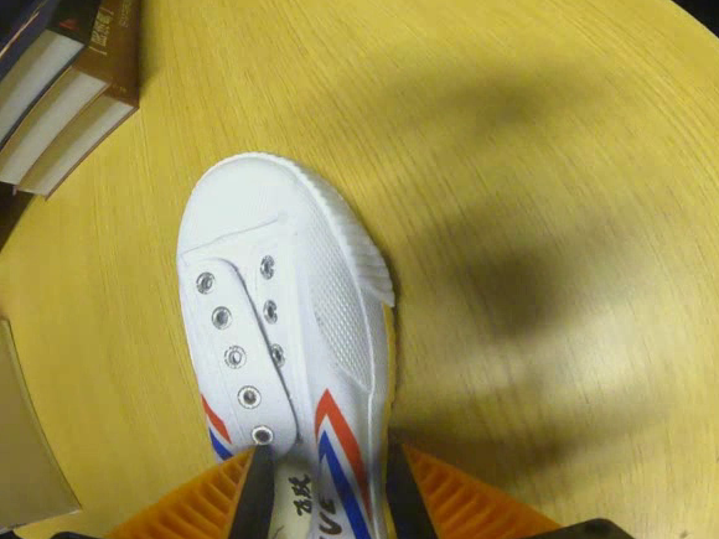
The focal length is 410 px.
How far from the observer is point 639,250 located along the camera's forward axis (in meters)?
0.15

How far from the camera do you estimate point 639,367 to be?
0.470 feet

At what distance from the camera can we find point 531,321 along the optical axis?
166mm

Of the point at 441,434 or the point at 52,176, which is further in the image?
the point at 52,176

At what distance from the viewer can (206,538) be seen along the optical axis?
0.08 metres

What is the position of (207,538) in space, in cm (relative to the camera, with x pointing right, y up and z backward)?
(-3.7, -7.8, -7.6)

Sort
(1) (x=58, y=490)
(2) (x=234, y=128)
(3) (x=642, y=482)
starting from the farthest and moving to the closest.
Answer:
(1) (x=58, y=490) > (2) (x=234, y=128) > (3) (x=642, y=482)

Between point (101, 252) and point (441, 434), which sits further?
point (101, 252)

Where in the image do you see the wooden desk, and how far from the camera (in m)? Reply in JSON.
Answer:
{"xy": [578, 202], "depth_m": 0.163}

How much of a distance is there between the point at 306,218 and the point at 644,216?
0.15m

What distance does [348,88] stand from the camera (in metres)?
0.21

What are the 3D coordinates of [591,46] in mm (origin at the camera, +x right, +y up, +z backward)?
(130, 142, -163)

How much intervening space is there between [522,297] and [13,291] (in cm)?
52.1

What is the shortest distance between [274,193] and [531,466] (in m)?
0.18

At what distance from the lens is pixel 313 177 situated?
0.570 ft

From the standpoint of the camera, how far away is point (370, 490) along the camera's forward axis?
13.5 cm

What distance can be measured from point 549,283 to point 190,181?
0.22 meters

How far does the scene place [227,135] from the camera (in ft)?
0.79
